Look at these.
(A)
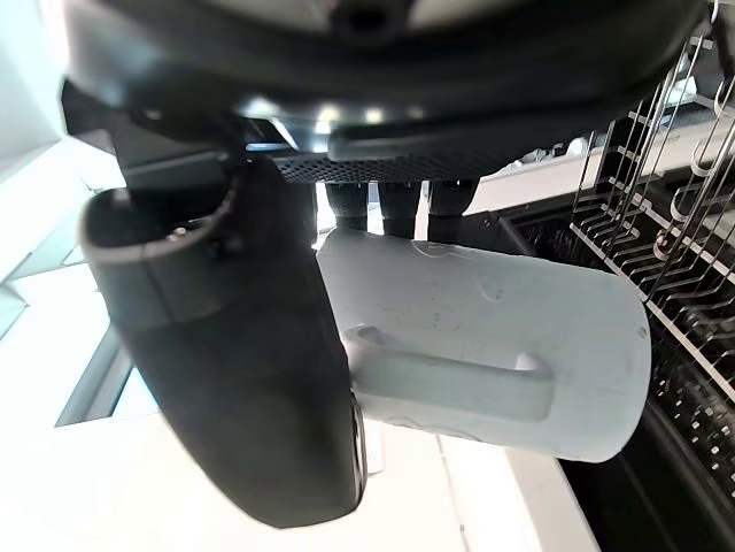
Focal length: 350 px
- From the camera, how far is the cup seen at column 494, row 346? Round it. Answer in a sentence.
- The photo places the cup seen at column 494, row 346 at a depth of 9 centimetres.
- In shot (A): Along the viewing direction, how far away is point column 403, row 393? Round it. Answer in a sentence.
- The distance from the camera to point column 403, row 393 is 9 centimetres.
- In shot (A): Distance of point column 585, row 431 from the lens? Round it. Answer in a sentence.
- Point column 585, row 431 appears at a camera distance of 9 centimetres.
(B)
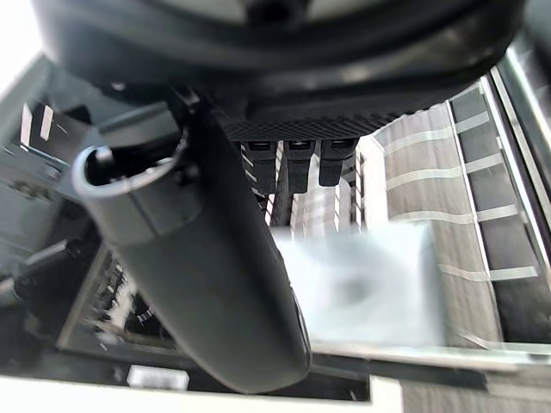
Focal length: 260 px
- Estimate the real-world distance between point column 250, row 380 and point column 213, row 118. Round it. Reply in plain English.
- Straight-line distance, point column 250, row 380 to point column 213, row 118: 7 centimetres.
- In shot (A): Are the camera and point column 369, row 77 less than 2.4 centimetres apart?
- No
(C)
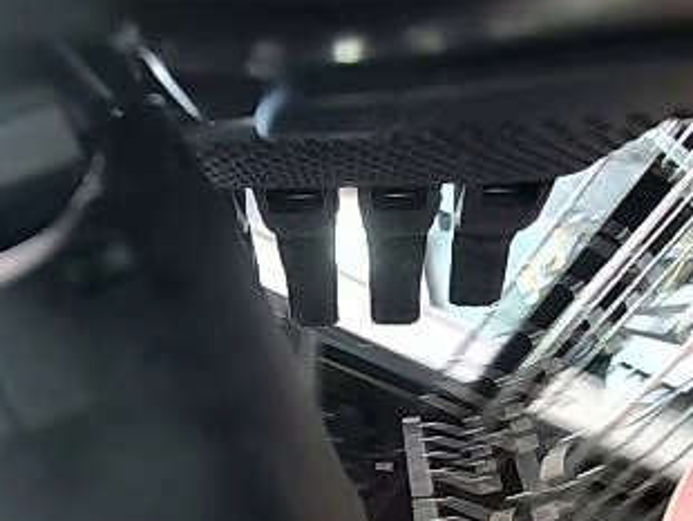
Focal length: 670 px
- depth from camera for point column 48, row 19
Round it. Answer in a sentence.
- Seen from the camera, point column 48, row 19 lies at a depth of 5 centimetres.
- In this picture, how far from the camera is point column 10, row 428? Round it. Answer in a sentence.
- The camera is separated from point column 10, row 428 by 5 centimetres.
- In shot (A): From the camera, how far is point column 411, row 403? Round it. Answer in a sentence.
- From the lens, point column 411, row 403 is about 9 centimetres away.
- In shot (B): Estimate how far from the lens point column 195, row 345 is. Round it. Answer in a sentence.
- Measured from the camera, point column 195, row 345 is 6 centimetres away.
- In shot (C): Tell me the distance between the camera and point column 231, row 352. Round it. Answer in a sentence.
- The depth of point column 231, row 352 is 5 centimetres.
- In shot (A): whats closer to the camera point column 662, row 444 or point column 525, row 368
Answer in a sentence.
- Between point column 662, row 444 and point column 525, row 368, the one closer to the camera is point column 525, row 368.
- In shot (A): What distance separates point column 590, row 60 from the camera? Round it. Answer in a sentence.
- Seen from the camera, point column 590, row 60 lies at a depth of 4 centimetres.
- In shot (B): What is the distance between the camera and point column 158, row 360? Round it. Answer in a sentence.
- The z-distance from the camera to point column 158, row 360 is 28 centimetres.
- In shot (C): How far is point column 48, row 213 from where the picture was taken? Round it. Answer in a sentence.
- The range from the camera to point column 48, row 213 is 5 centimetres.
